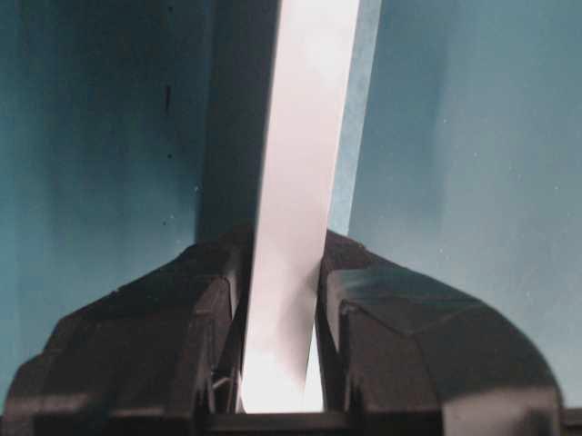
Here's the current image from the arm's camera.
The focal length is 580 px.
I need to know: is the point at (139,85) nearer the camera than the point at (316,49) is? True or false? False
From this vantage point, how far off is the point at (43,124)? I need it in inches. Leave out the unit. 6.2
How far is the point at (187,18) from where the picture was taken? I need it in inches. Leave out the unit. 5.9
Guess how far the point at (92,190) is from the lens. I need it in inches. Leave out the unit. 6.4
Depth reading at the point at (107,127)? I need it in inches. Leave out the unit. 6.2
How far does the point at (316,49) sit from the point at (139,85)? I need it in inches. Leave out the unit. 2.5
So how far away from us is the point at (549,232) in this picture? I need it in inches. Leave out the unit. 6.6
